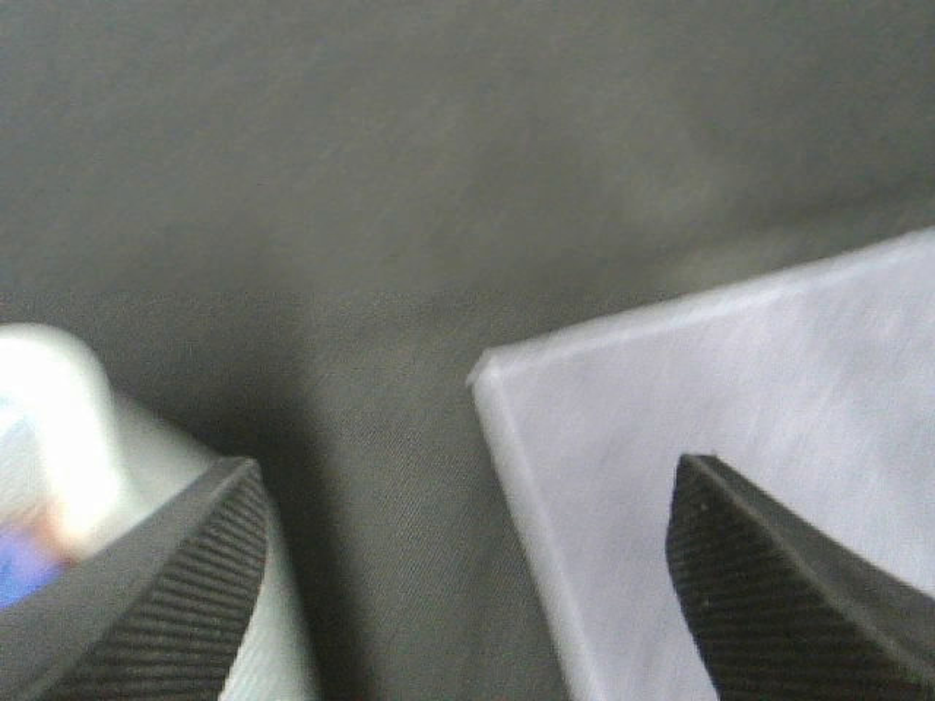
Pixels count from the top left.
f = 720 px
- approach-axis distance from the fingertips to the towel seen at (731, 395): 26.6 cm
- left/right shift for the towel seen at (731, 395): 15.5 cm to the right
